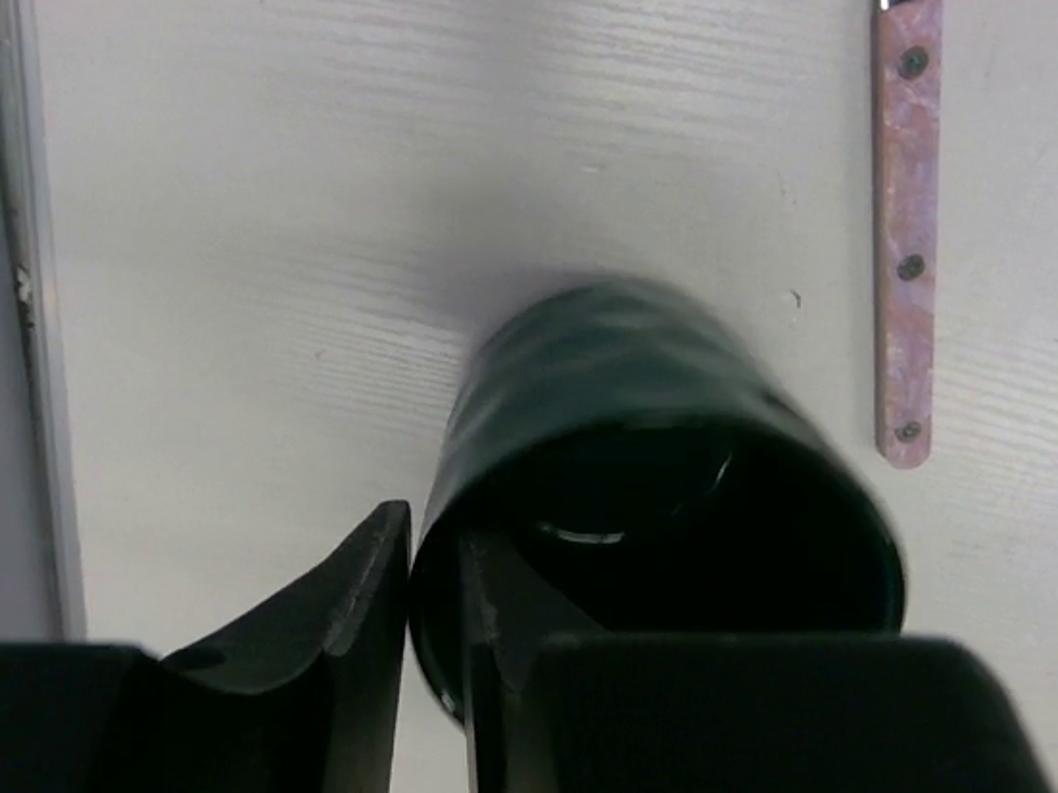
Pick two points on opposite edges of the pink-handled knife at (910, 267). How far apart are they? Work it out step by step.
Real size ≈ 11.7 cm
Edges: (896, 0), (922, 464)
Size in pixels = sqrt((922 - 896)^2 + (464 - 0)^2) = 465 px
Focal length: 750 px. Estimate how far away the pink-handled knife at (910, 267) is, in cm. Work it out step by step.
Distance = focal length * real size / size in pixels = 750 * 11.7 / 465 = 18.9 cm
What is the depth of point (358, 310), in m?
0.199
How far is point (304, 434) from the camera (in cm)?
21.8
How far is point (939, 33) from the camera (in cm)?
16.1
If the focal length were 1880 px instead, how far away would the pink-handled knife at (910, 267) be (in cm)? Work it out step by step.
Distance = focal length * real size / size in pixels = 1880 * 11.7 / 465 = 47.3 cm
